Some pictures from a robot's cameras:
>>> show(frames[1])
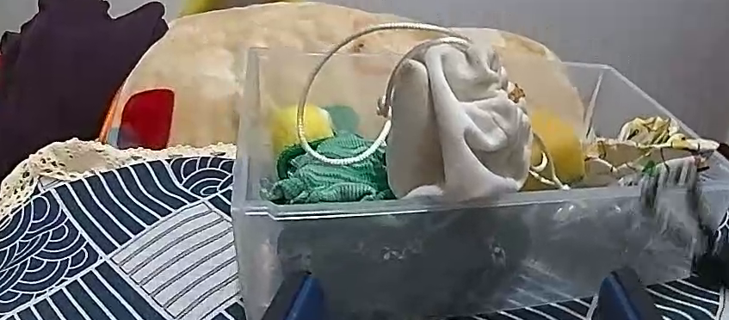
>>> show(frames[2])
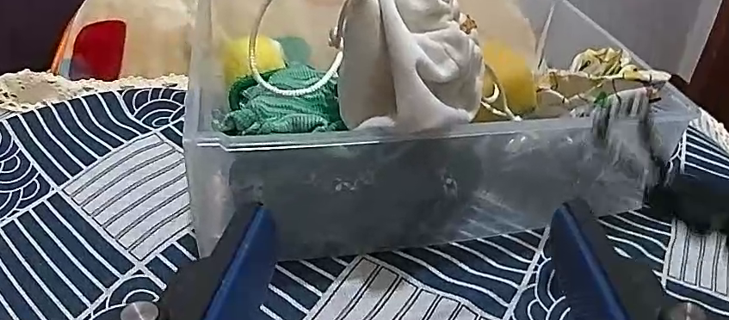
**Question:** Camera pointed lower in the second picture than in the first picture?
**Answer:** yes

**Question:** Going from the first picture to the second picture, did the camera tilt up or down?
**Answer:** down

